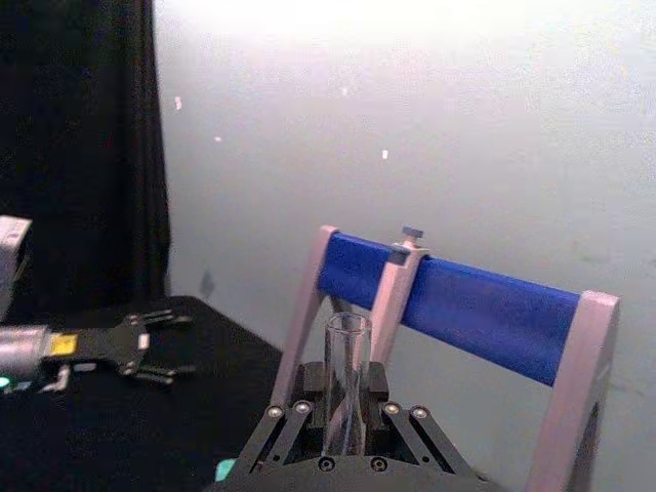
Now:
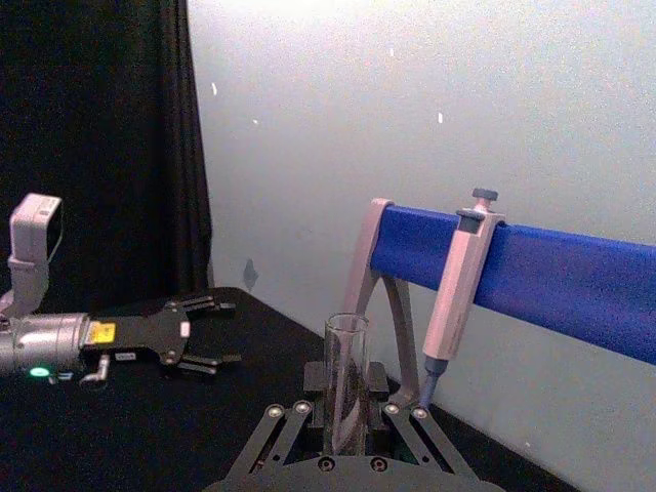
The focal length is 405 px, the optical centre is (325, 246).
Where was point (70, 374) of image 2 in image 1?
[28, 384]
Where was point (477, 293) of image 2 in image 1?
[404, 315]
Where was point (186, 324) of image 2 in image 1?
[145, 336]
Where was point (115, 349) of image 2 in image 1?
[75, 360]
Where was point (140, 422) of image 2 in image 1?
[95, 431]
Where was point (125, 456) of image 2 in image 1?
[80, 464]
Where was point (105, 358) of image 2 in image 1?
[64, 368]
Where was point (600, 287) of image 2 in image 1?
[497, 315]
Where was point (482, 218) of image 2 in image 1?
[408, 253]
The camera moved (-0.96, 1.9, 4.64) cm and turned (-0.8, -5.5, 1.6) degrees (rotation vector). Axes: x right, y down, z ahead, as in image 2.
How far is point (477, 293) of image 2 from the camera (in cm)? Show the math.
In image 1: (404, 315)
Lens distortion: small
Corrected for the turn = (404, 315) rotated by (0.8, 5.5, -1.6) degrees = (447, 308)
Disparity in x = 447 - 477 = -30 px
Pixels from centre = 447 - 325 = 122 px
Depth = (focal length * move right - pixels from centre * move ahead) / disparity = (405 * (-0.96) - 122 * 4.64) / (-30) = (-388.8 - 566.08) / (-30) = -954.88 / (-30) = 31.8 cm
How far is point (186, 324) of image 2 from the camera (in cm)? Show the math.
In image 1: (145, 336)
Lens distortion: small
Corrected for the turn = (145, 336) rotated by (0.8, 5.5, -1.6) degrees = (193, 331)
Disparity in x = 193 - 186 = 7 px, too small to triangulate
Depth ≈ 42.3 cm
